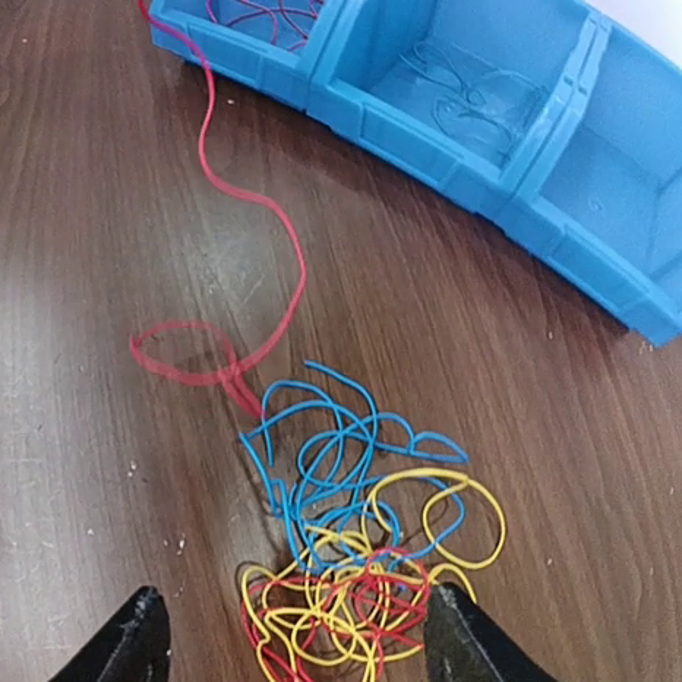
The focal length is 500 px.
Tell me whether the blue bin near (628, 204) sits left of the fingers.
no

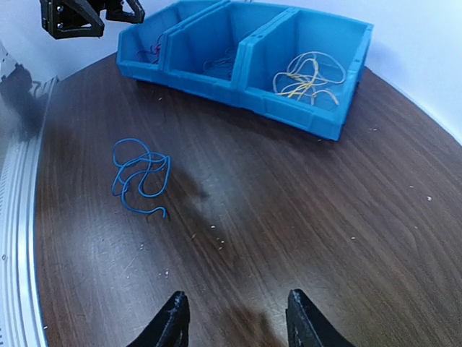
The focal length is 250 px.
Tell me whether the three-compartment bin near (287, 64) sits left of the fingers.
no

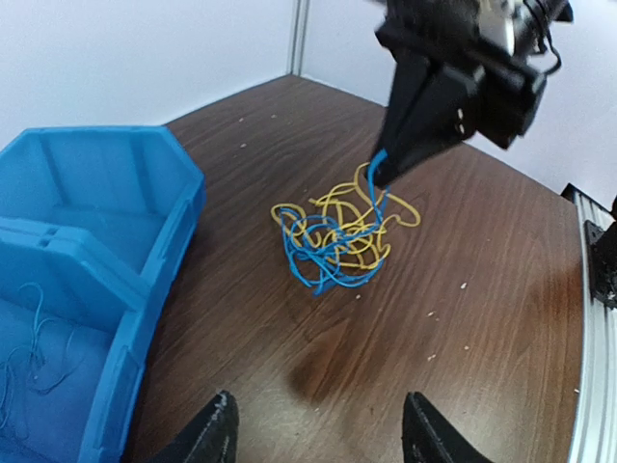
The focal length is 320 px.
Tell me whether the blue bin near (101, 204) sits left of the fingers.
yes

